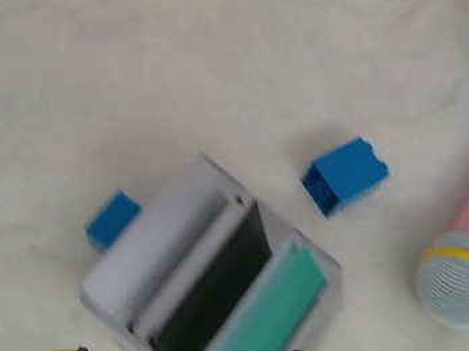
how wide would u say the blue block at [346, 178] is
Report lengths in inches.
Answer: 1.3
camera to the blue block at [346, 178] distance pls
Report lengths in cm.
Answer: 32.9
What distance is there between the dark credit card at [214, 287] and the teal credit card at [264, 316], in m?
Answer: 0.032
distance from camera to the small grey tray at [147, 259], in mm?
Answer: 271
